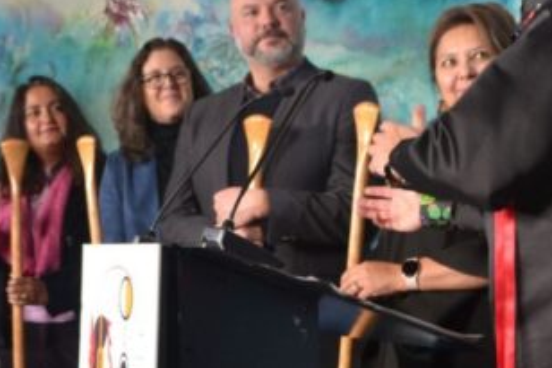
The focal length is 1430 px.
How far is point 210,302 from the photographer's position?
1774 mm

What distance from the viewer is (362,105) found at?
3064mm

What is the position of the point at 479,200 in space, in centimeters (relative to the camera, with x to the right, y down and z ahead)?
(26, 2, 182)

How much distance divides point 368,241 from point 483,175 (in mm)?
1708

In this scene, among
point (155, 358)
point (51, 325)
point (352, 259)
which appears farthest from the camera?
point (51, 325)

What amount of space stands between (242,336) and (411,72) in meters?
2.63

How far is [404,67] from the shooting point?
14.4 ft

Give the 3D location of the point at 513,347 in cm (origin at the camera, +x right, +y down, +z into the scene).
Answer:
(31, 21, 189)

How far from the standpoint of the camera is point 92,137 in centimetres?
410

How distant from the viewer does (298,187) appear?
3.38 metres

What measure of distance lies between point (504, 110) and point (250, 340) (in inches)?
17.1

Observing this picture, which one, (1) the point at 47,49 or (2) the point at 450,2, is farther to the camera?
(1) the point at 47,49

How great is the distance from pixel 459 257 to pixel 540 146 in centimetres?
88

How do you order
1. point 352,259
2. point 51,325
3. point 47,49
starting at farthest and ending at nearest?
point 47,49, point 51,325, point 352,259

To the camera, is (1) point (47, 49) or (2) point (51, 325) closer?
(2) point (51, 325)

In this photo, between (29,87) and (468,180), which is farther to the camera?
(29,87)

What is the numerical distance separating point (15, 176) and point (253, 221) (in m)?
1.19

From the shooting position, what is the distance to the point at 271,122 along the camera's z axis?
3265 millimetres

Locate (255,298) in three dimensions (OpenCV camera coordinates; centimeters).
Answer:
(-3, 15, 185)

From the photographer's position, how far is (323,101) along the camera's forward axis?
3.40 metres

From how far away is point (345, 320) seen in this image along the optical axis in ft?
6.43

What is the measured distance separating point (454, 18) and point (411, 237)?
471 mm

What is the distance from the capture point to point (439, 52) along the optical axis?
2.99 m
